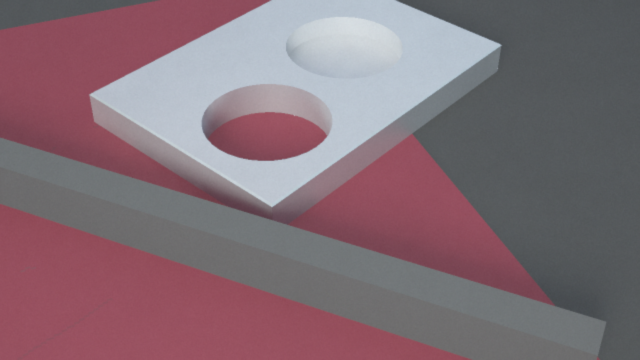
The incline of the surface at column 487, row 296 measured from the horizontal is 0 degrees.
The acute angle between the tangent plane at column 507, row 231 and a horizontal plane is 0 degrees.
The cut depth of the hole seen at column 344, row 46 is 7 mm.
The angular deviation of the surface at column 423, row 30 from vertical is 90 degrees.
